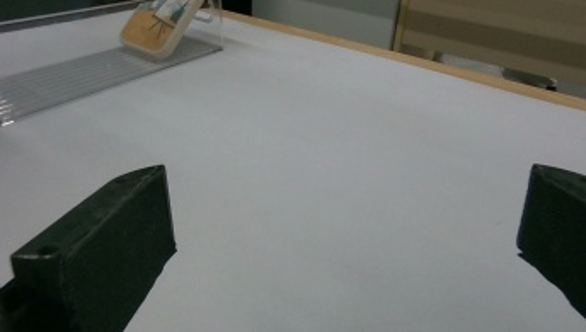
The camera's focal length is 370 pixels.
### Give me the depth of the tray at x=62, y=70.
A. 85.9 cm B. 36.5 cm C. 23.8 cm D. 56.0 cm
B

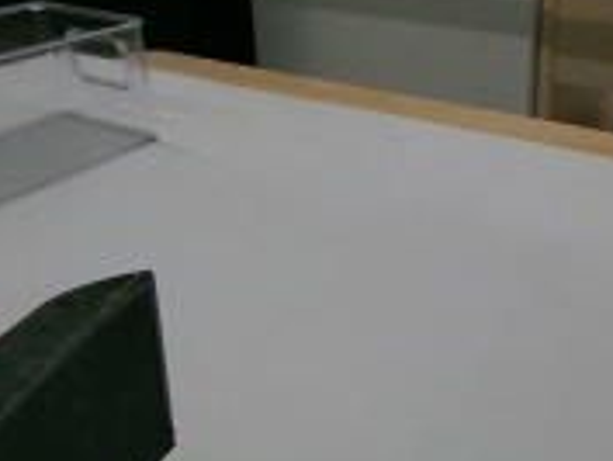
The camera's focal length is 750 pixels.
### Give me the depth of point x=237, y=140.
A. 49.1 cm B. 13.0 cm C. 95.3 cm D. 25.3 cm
A

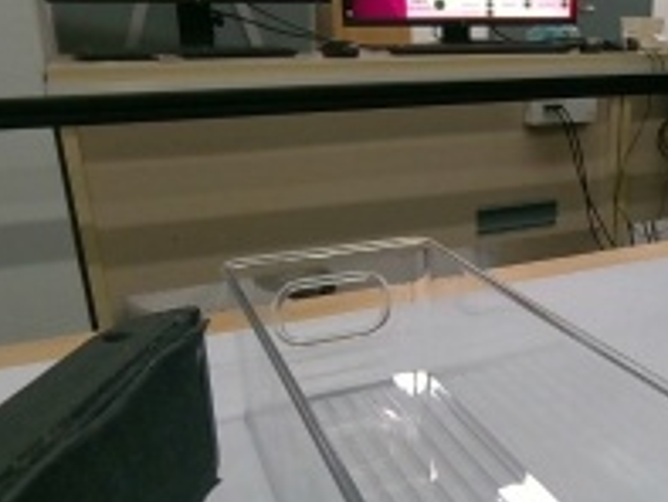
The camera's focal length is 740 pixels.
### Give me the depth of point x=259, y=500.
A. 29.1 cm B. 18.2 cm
A

